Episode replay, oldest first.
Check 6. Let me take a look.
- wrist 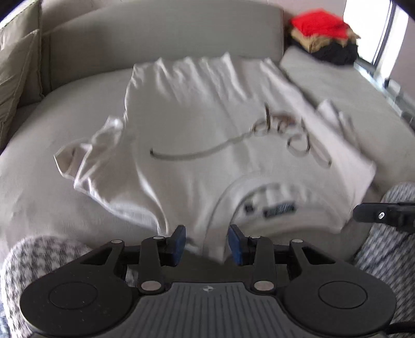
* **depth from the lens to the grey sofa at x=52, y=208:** 7.1in
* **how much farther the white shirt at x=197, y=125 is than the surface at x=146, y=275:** 8.9in
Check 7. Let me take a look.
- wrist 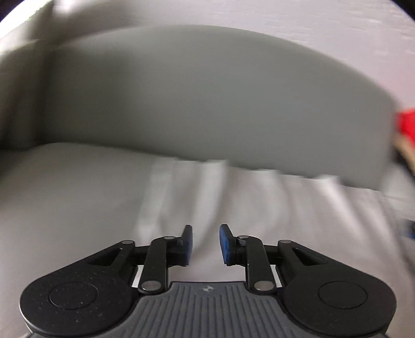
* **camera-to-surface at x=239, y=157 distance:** 14.0in
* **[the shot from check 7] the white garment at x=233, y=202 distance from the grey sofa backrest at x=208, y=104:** 7.5in
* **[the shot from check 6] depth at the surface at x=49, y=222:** 6.7in
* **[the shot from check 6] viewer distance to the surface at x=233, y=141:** 10.4in
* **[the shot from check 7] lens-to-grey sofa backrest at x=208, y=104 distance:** 13.3in
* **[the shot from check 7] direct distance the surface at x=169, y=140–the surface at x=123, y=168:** 4.3in
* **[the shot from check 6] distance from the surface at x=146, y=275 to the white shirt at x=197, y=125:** 10.2in
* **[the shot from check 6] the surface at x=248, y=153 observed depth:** 9.7in
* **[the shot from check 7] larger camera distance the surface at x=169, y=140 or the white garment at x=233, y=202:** the surface at x=169, y=140
